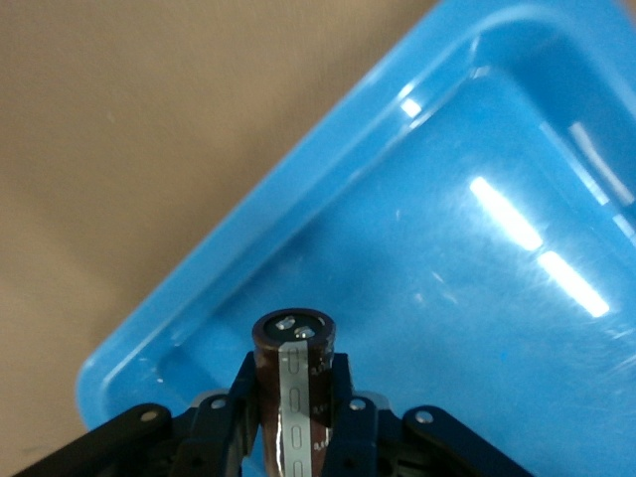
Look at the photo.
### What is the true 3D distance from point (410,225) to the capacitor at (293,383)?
0.081 m

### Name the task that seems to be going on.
Picking up or placing a capacitor

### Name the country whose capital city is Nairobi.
Kenya

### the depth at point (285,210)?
0.139 m

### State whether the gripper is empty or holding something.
Holding something

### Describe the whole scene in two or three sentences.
A black two-fingered gripper holds a brown cylindrical capacitor with a pale stripe down its side. Behind it is a shiny blue plastic tray with bright light reflections, resting on a tan surface.

